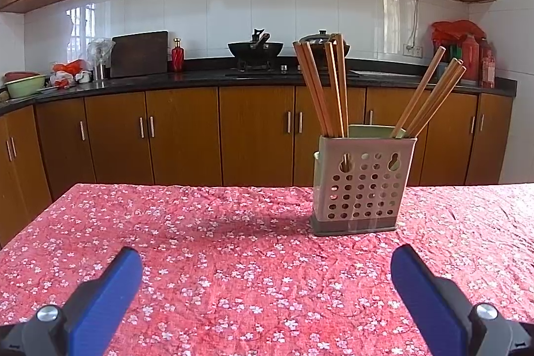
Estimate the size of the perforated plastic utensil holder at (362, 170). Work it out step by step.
Actual size: about 15.5 cm
Edge pixels: (359, 232), (367, 125)
Size in the image = sqrt((367 - 359)^2 + (232 - 125)^2) = 107 px
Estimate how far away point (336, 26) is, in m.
1.89
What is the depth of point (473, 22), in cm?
182.9
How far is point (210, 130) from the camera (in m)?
1.51
